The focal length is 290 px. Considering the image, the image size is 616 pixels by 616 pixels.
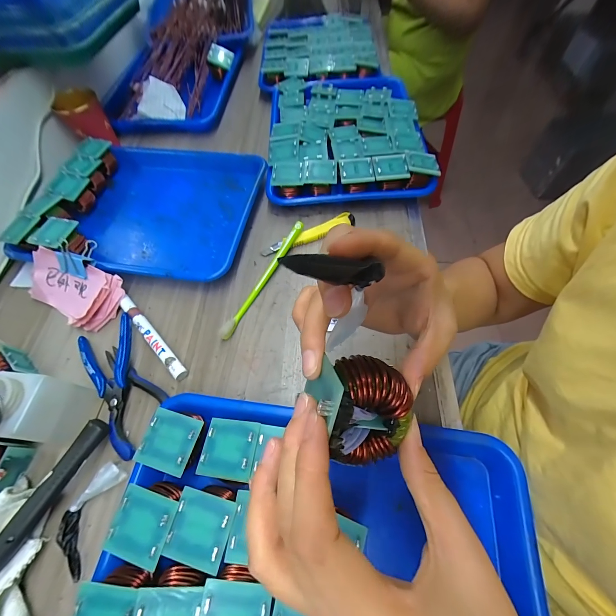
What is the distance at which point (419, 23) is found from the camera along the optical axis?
3.467ft

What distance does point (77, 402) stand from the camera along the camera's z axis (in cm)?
28.6

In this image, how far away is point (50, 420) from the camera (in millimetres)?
261

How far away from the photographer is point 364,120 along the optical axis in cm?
47.9

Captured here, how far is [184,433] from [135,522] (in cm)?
6.8

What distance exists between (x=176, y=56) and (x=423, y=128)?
3.042 feet

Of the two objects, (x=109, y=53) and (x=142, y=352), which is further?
(x=109, y=53)

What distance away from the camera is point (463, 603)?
4.04 inches

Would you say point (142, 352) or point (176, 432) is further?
point (142, 352)

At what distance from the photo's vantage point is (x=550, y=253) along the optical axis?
258 millimetres

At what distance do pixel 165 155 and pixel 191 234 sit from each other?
19.1cm

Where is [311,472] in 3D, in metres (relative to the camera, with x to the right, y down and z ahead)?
(0.001, 0.058, 0.102)

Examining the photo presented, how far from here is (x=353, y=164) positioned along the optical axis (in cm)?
42.4

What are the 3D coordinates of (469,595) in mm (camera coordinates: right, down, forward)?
(58, 103, 105)

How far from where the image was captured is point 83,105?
1.638 feet

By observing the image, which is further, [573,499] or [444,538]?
[573,499]

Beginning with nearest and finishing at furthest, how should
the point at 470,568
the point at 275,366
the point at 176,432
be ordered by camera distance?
the point at 470,568 < the point at 176,432 < the point at 275,366

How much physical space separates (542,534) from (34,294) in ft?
1.981

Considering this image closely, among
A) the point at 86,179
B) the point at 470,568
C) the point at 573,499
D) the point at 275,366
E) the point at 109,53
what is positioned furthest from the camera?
the point at 109,53

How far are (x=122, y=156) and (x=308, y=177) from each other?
359 millimetres

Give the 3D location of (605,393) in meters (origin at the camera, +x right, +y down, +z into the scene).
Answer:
(0.192, 0.055, 0.189)

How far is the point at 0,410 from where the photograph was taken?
229 mm

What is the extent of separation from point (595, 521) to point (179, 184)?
62.1 cm
